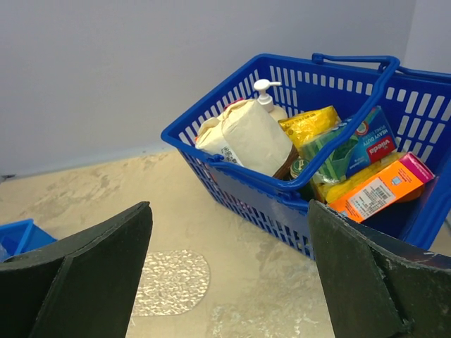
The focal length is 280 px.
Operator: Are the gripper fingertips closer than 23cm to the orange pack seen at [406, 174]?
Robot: No
